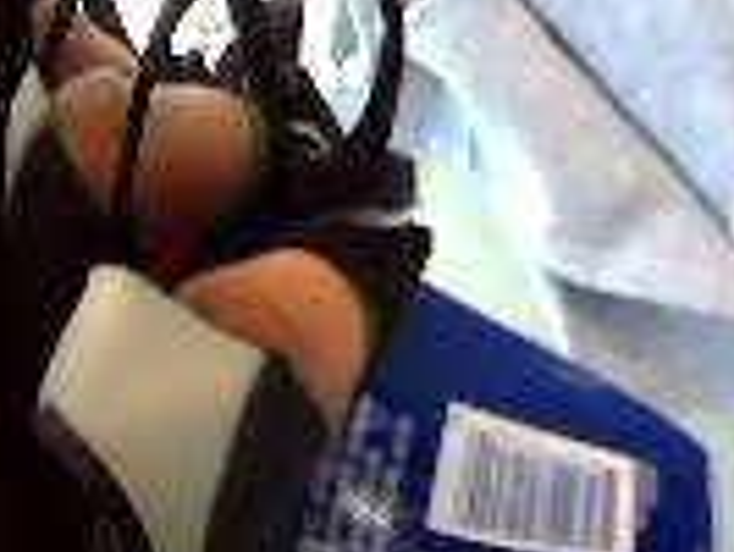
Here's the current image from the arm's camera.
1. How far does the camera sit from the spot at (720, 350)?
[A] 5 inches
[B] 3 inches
A
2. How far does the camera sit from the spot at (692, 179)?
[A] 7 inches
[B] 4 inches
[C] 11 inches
B
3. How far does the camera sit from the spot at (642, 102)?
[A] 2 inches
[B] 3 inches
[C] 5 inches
C
